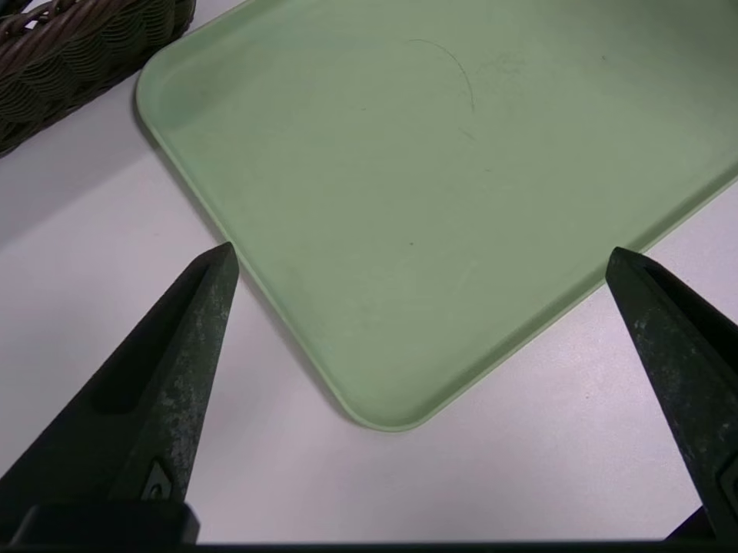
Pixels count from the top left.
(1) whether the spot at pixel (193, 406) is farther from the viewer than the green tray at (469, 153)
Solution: No
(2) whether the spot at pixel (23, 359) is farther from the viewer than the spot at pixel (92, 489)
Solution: Yes
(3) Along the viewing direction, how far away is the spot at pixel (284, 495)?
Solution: Approx. 276 mm
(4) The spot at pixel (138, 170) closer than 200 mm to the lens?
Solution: No
